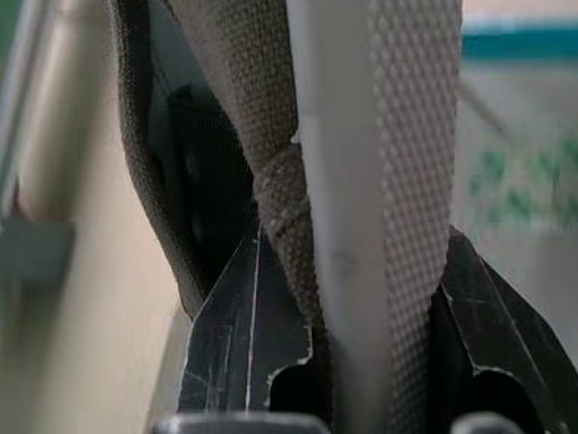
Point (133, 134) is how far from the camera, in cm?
Point (133, 134) sits about 11.4 centimetres away.

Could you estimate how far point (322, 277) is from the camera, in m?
I'd estimate 0.063 metres.

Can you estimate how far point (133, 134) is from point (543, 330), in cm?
roughly 8.2 centimetres

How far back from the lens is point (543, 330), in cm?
Its depth is about 6.5 centimetres.

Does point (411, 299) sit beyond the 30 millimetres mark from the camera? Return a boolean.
True

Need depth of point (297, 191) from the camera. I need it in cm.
Somewhere near 6.5 centimetres.

